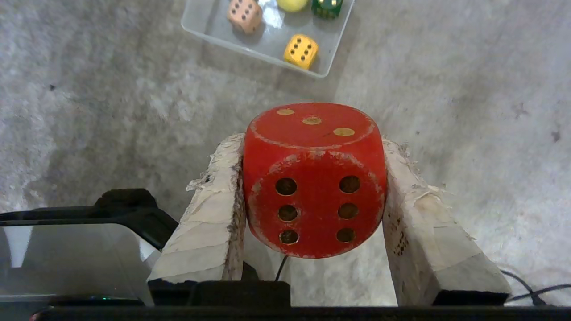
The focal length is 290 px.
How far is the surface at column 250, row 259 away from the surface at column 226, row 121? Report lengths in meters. 0.285 m
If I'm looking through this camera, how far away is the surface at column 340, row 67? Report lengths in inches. 21.1 in
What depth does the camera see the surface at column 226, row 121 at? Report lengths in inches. 22.0 in
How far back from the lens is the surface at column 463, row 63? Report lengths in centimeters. 52.7 cm
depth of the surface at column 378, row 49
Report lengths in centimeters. 53.1 cm
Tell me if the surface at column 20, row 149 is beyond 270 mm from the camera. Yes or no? yes
